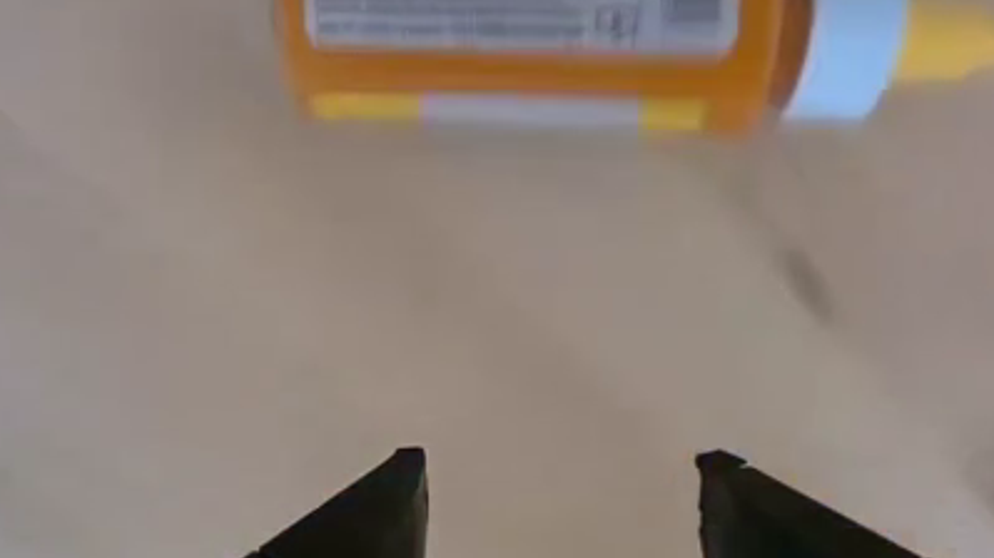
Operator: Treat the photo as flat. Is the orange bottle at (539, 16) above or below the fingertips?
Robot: above
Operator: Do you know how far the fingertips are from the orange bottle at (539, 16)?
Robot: 69 mm
